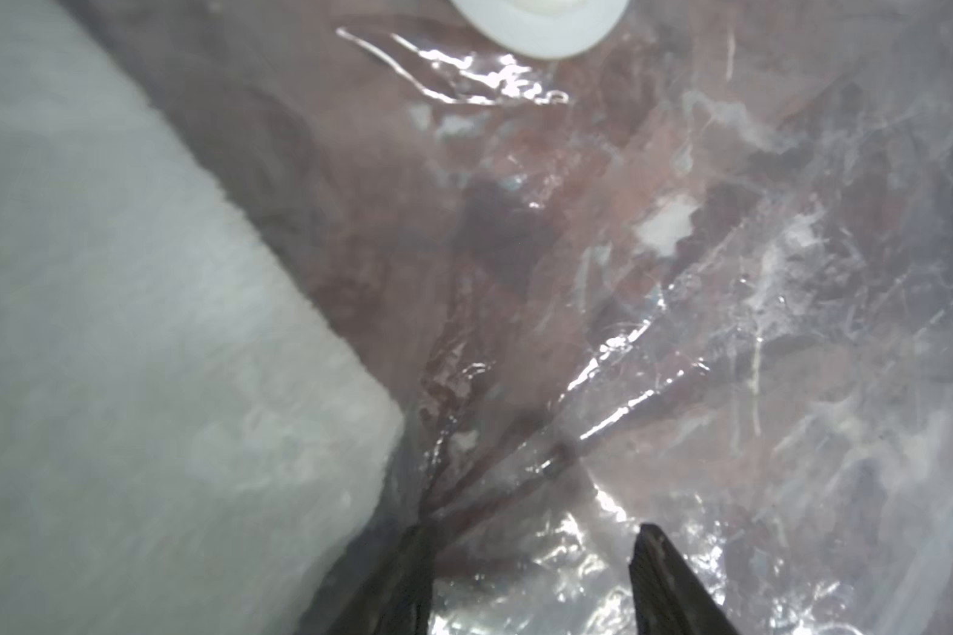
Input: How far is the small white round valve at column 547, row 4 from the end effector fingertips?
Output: That's about 118 millimetres.
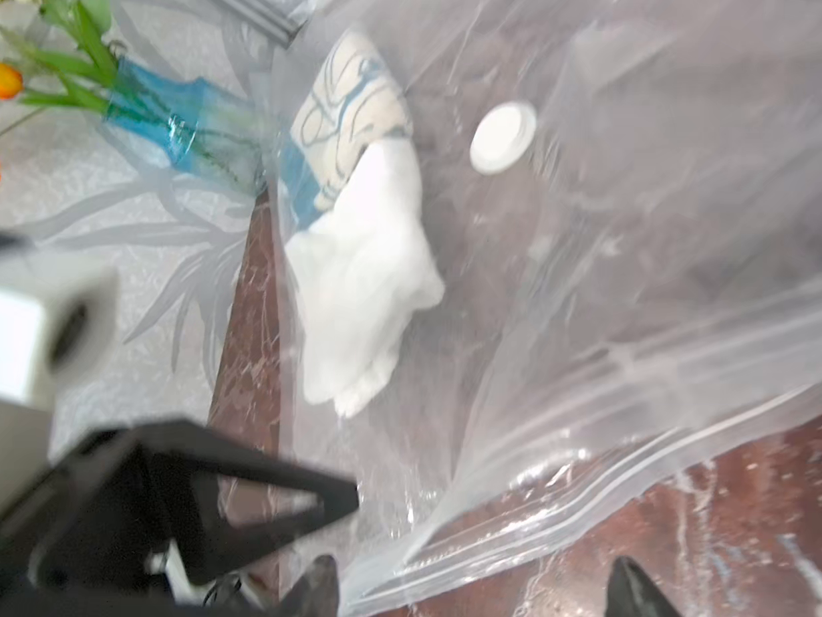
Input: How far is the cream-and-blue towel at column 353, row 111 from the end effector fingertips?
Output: That's about 450 millimetres.
